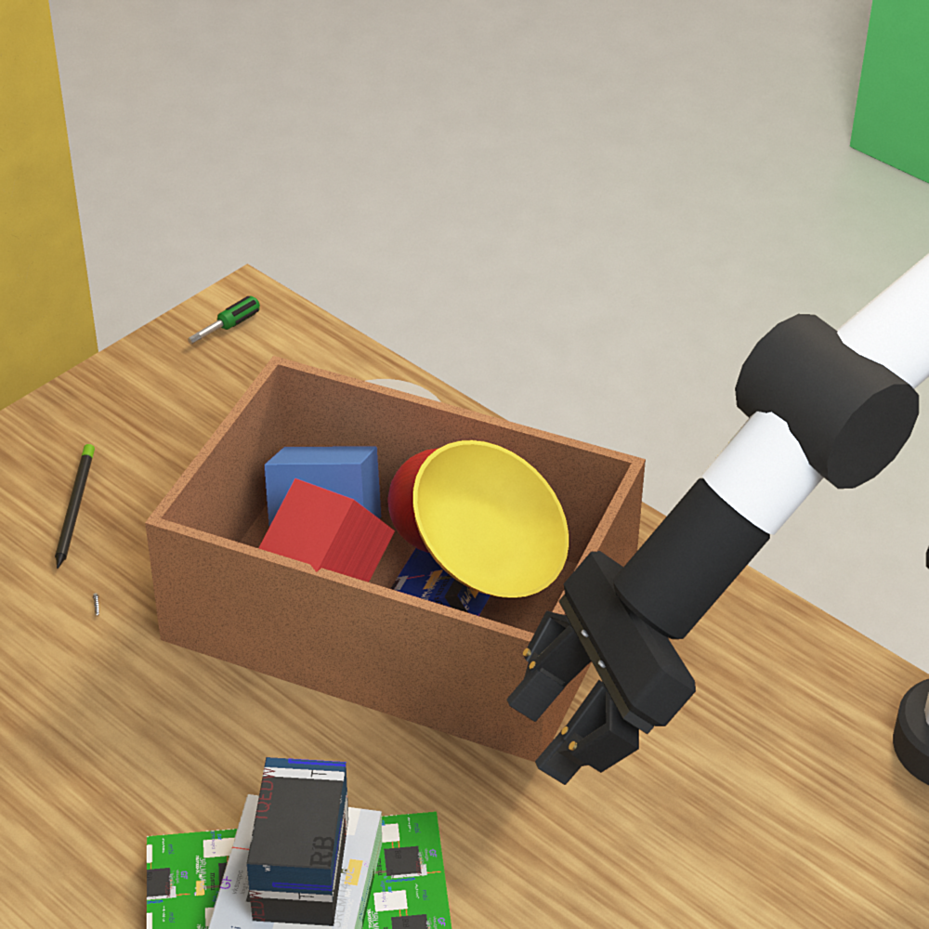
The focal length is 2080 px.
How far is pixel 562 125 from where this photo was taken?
322.2cm

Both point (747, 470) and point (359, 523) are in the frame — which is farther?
point (359, 523)

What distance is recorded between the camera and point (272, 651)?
1.484m

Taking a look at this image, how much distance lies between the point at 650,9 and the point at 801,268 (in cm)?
73.9

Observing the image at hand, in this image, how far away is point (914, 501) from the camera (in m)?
2.598

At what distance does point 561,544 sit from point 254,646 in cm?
23.2

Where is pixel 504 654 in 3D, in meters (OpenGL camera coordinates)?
(0.027, -0.127, -1.386)

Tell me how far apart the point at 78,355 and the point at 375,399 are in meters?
0.691

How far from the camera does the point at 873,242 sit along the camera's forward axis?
3.001 metres

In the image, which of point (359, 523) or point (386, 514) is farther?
point (386, 514)

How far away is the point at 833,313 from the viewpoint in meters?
2.878

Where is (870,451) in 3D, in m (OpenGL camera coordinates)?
(0.206, 0.007, -1.051)

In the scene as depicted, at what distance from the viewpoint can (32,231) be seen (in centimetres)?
202.6

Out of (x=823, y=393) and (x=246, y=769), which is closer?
(x=823, y=393)

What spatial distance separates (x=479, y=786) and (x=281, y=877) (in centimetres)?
22.1

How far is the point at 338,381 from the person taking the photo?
1564 mm

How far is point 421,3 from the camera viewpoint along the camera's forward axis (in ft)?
11.467
